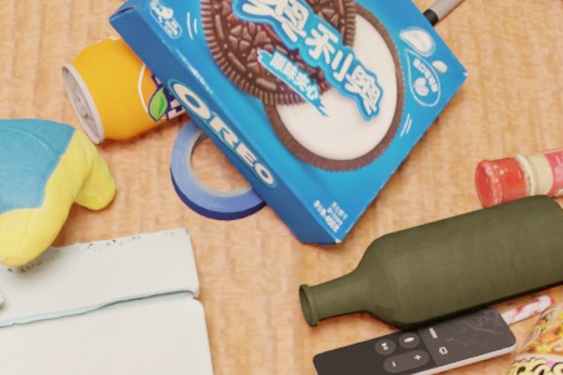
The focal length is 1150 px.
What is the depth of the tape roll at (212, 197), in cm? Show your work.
Edge pixels: (180, 128), (255, 213)
Physical span ~ 9.0 cm
Span in pixels = sqrt((255 - 180)**2 + (213 - 128)**2) = 113 px
Distance = focal length * physical span / span in pixels = 1150 * 9.0 / 113 = 91.6 cm
